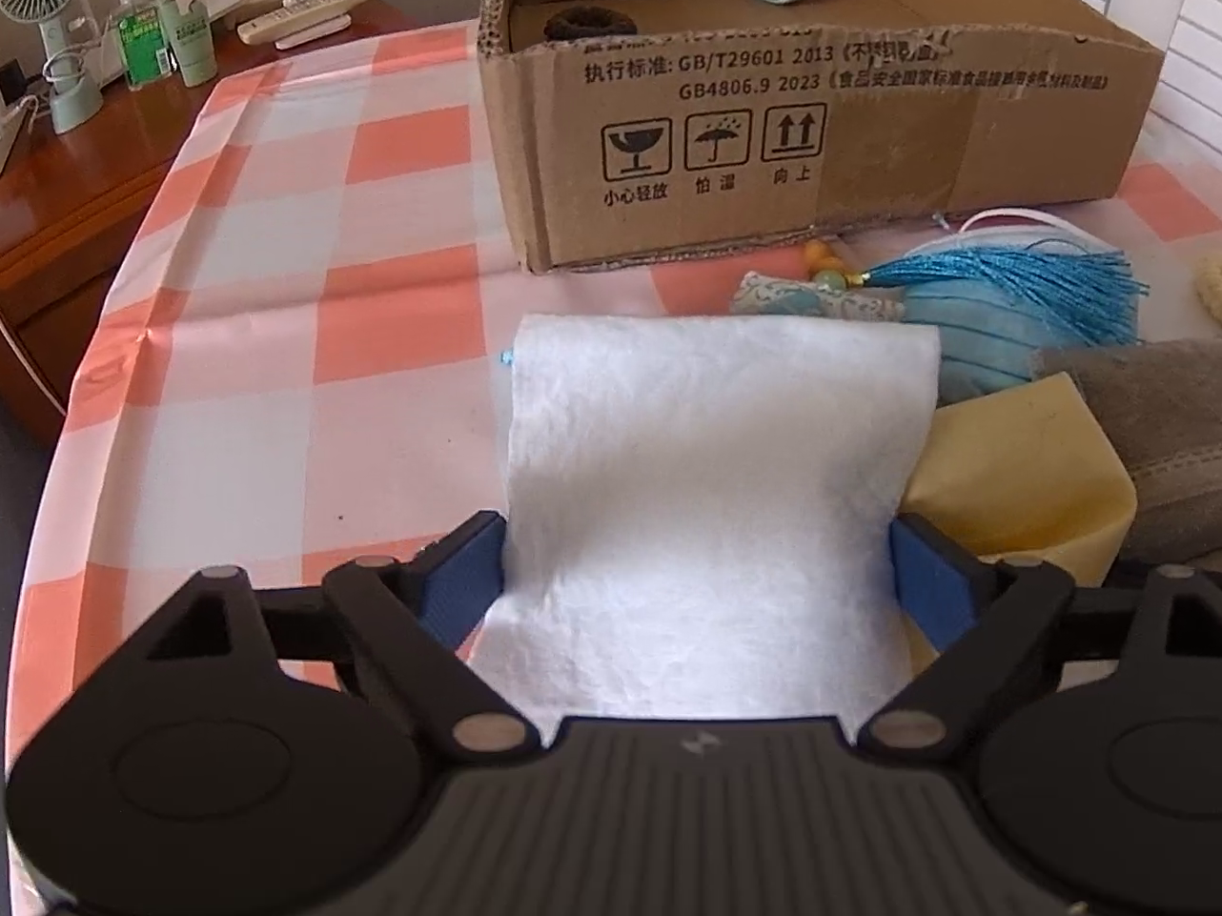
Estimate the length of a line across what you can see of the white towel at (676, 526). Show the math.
Physical size ≈ 7.9 cm
Edges: (510, 515), (885, 542)
Size in pixels = sqrt((885 - 510)^2 + (542 - 515)^2) = 376 px
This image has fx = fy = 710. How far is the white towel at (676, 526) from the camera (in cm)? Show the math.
Depth = focal length * physical size / size in pixels = 710 * 7.9 / 376 = 14.9 cm
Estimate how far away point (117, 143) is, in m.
0.41
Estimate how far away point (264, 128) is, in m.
0.30
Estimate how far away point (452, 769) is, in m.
0.05
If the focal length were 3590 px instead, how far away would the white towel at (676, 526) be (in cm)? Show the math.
Depth = focal length * physical size / size in pixels = 3590 * 7.9 / 376 = 75.4 cm
